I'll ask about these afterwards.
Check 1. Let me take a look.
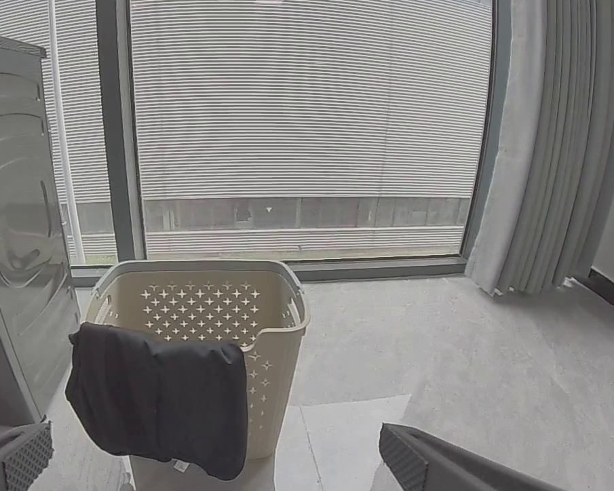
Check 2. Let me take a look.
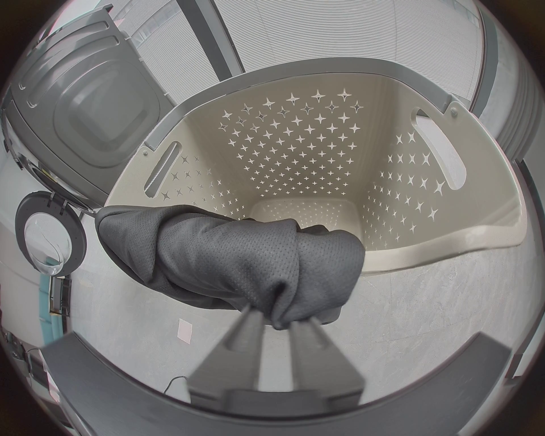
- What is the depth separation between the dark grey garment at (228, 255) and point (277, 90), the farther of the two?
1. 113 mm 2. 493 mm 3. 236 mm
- 1. 113 mm
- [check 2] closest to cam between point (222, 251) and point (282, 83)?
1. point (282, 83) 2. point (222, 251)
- 2. point (222, 251)
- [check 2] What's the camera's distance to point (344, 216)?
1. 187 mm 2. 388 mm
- 2. 388 mm
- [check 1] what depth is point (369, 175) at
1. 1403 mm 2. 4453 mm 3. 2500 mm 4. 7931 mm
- 1. 1403 mm
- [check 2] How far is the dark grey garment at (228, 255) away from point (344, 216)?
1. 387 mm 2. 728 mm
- 1. 387 mm
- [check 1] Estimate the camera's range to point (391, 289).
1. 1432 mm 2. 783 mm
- 1. 1432 mm
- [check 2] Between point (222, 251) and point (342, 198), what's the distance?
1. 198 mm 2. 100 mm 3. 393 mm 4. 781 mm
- 3. 393 mm
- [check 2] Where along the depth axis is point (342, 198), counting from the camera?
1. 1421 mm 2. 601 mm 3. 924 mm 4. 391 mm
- 4. 391 mm
